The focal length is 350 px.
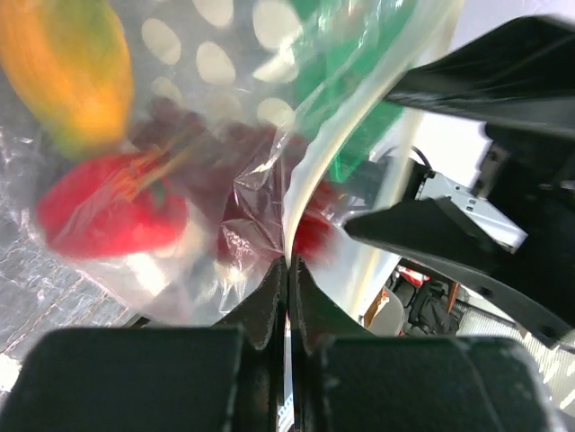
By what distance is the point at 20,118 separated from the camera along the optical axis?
21.1 centimetres

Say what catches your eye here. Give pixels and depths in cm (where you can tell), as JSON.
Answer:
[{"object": "yellow-orange mango", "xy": [67, 67]}, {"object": "red pepper", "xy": [109, 217], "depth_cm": 22.5}, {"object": "zipper", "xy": [303, 193]}]

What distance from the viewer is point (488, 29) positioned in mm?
588

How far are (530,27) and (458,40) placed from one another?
566 millimetres

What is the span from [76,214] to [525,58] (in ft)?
0.847

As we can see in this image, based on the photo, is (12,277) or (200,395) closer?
(200,395)

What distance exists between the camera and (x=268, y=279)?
0.382ft

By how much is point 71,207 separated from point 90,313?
0.430 ft

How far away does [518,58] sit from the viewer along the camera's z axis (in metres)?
0.148

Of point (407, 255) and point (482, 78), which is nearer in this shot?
point (482, 78)

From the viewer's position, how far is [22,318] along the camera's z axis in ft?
0.869

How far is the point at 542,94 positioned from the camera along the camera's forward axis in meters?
0.129

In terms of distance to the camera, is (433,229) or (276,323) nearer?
(276,323)

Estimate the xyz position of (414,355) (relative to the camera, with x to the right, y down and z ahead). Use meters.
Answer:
(0.012, 0.013, 0.034)

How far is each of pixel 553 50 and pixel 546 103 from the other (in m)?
0.033

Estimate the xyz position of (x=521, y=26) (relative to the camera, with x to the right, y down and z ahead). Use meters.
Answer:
(0.100, -0.083, 0.152)

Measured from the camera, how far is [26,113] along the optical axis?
21.1cm

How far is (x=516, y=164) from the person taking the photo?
19.7 cm
